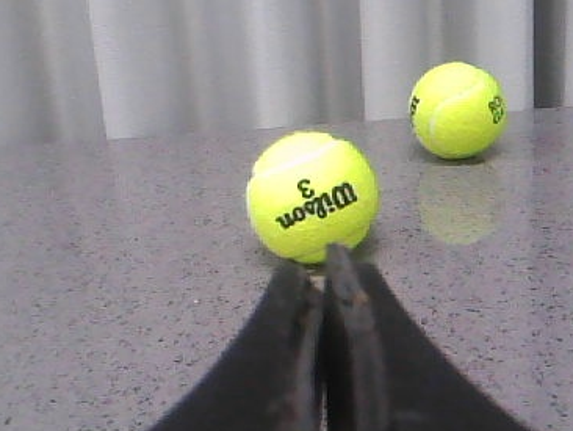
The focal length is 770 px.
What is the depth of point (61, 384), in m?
0.31
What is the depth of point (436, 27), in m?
0.67
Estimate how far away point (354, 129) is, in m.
0.65
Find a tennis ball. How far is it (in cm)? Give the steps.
Pixel: (313, 185)
Opposite edges: (251, 223), (370, 167)
Size in pixels = √((370 − 251)² + (223 − 167)²) = 132 px
Physical size ≈ 6.7 cm
Depth = focal length × physical size ÷ size in pixels = 770 × 6.7 ÷ 132 = 39.1 cm
